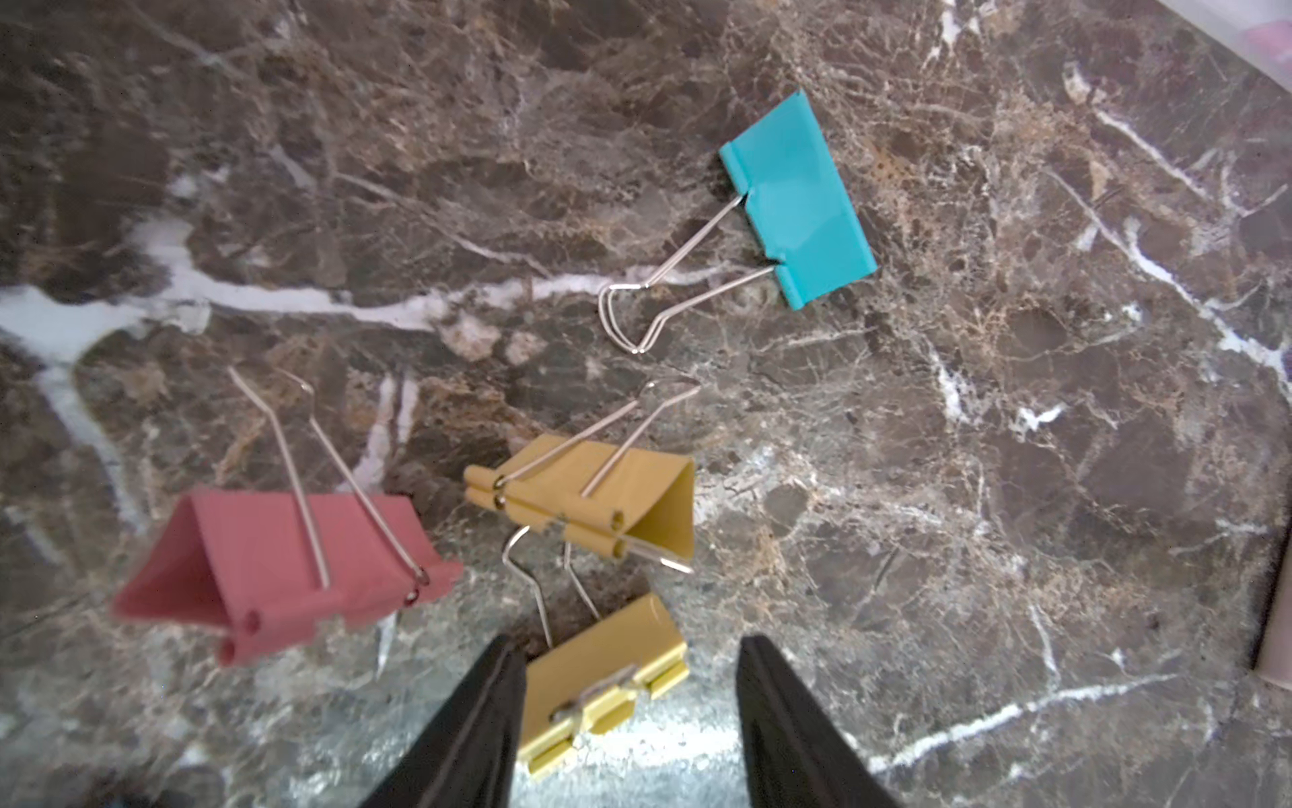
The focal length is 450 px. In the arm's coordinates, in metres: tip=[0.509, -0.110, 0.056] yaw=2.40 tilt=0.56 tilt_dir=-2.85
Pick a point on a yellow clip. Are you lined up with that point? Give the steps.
Yellow clip: pixel (585, 683)
Spot straight below the gripper: (590, 588)
Offset right in the image ≈ -0.006 m
Offset up in the image ≈ -0.016 m
Image right, in the arm's axes = (cos(yaw), sin(yaw)) = (cos(2.40), sin(2.40)) = (-0.737, 0.675)
Image up, in the arm's axes = (-sin(yaw), cos(yaw)) = (-0.675, -0.737)
Move = offset right * image right + offset up * image up = -0.006 * (-0.737, 0.675) + (-0.016) * (-0.675, -0.737) = (0.015, 0.008) m
Target = tip + move = (0.509, -0.110) + (0.015, 0.008) = (0.524, -0.102) m
Distance to move = sqrt(0.015^2 + 0.008^2) = 0.017 m
Lined up (within 0.02 m)? 0.017 < 0.02, so yes
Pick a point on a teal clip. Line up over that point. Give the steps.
Teal clip: pixel (778, 161)
Spot straight below the gripper: (590, 588)
Offset right in the image ≈ 0.050 m
Offset up in the image ≈ 0.115 m
Image right, in the arm's axes = (cos(yaw), sin(yaw)) = (cos(2.40), sin(2.40)) = (-0.737, 0.675)
Image up, in the arm's axes = (-sin(yaw), cos(yaw)) = (-0.675, -0.737)
Move = offset right * image right + offset up * image up = 0.050 * (-0.737, 0.675) + 0.115 * (-0.675, -0.737) = (-0.114, -0.051) m
Target = tip + move = (0.509, -0.110) + (-0.114, -0.051) = (0.395, -0.161) m
Distance to move = sqrt((-0.114)^2 + (-0.051)^2) = 0.125 m
Already lined up (within 0.02 m)? 0.125 >= 0.02, so no
